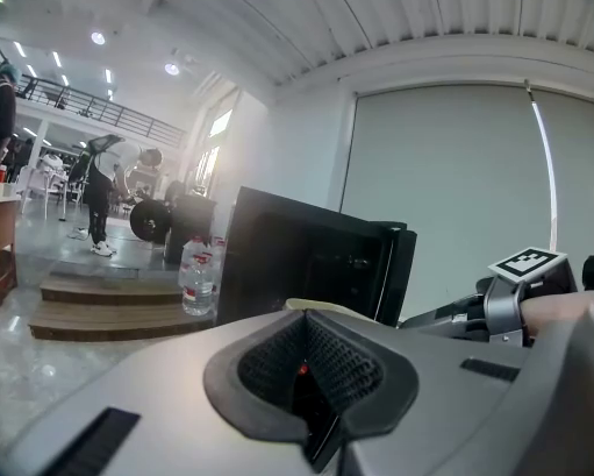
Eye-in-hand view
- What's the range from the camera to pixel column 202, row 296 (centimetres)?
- 151.0 cm.
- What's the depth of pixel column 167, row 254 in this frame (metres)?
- 2.106 m.
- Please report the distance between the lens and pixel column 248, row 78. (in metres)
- 1.870 m.
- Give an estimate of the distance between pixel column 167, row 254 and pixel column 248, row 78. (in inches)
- 104.9 in.
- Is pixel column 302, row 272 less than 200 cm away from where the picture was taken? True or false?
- True.
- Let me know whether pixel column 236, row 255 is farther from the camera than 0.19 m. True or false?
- True.
